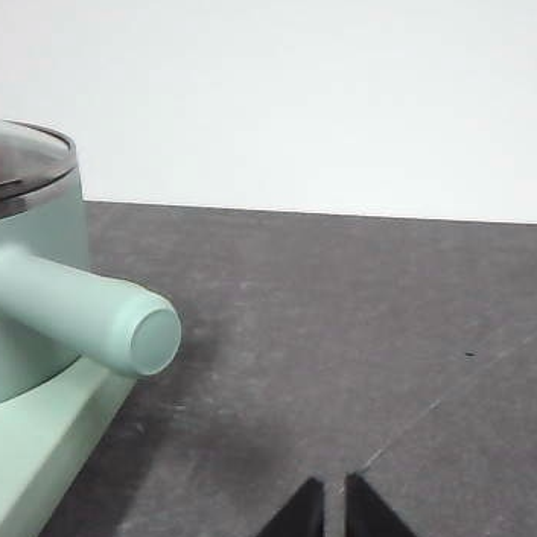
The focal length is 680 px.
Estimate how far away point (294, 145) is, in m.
0.686
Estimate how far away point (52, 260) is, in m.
0.275
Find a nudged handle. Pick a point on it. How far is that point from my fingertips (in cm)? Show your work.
Where the fingertips would meet: at (337, 500), depth ≈ 12.3 cm
Nudged handle: at (111, 321), depth ≈ 23.3 cm
Ahead = object depth - fingertip depth = 23.3 - 12.3 = 11.0 cm
Right of the fingertips ≈ -7.6 cm
Down from the fingertips ≈ -3.4 cm
Total distance = √(ahead² + right² + down²) = √(11.0² + (-7.6)² + (-3.4)²) = 13.8 cm
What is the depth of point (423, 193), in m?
0.697
